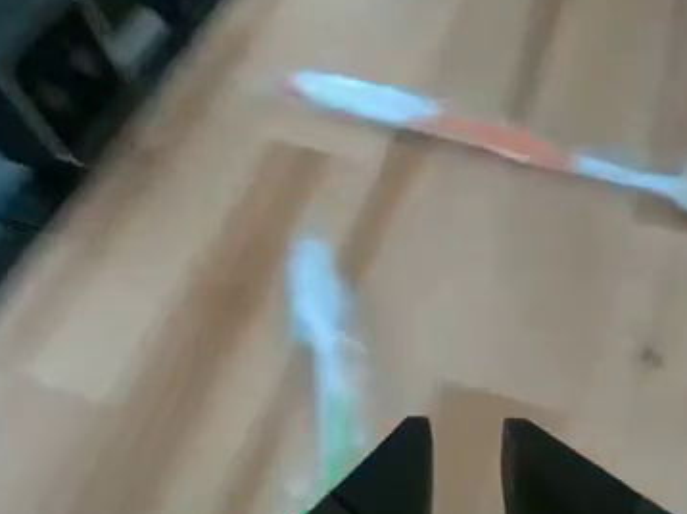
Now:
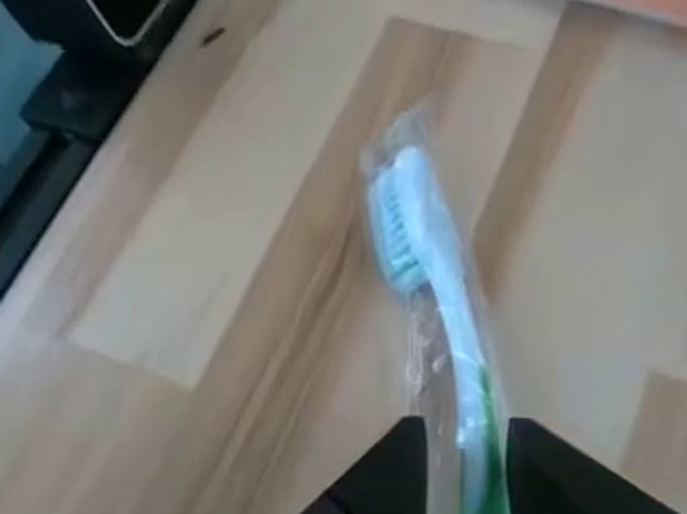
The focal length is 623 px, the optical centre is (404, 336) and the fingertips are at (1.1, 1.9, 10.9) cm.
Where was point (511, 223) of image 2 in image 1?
[353, 280]
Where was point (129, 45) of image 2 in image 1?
[78, 165]
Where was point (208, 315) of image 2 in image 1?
[132, 352]
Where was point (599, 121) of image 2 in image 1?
[416, 211]
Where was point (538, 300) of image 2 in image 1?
[368, 331]
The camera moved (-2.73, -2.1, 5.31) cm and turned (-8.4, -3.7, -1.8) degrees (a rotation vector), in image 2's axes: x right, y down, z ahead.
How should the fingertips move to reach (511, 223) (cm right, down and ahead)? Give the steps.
Match in image 1: (353, 280)
Lens distortion: small
Corrected for the turn = (353, 280) rotated by (8.4, 3.7, 1.8) degrees = (396, 185)
Shift in x = 396 - 511 = -115 px
Pixels from centre = 396 - 404 = -8 px
Depth = (focal length * move right - pixels from centre * move ahead) / shift = (623 * (-2.73) - (-8) * 5.31) / (-115) = (-1700.79 - (-42.48)) / (-115) = -1658.31 / (-115) = 14.4 cm
Right of the camera = (x - centre x) * depth / focal length = (511 - 404) * 14.4 / 623 = 2.5 cm
Down from the camera = (y - centre y) * depth / focal length = (223 - 336) * 14.4 / 623 = -2.6 cm
Offset = (right, down, depth) - fingertips = (2.5, -2.6, 14.4) - (1.1, 1.9, 10.9) = (1.4, -4.5, 3.5) cm
Would closing now pinch that exact spot? no
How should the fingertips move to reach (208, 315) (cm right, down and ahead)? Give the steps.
Match in image 1: (132, 352)
Lens distortion: small
Corrected for the turn = (132, 352) rotated by (8.4, 3.7, 1.8) degrees = (178, 253)
Shift in y = 253 - 315 = -62 px
Pixels from centre = 253 - 336 = -83 px
Depth = (focal length * move down - pixels from centre * move ahead) / shift = (623 * (-2.1) - (-83) * 5.31) / (-62) = (-1308.3 - (-440.73)) / (-62) = -867.57 / (-62) = 14.0 cm
Right of the camera = (x - centre x) * depth / focal length = (208 - 404) * 14.0 / 623 = -4.4 cm
Down from the camera = (y - centre y) * depth / focal length = (315 - 336) * 14.0 / 623 = -0.5 cm
Offset = (right, down, depth) - fingertips = (-4.4, -0.5, 14.0) - (1.1, 1.9, 10.9) = (-5.5, -2.4, 3.1) cm
Would closing now pinch that exact spot? no
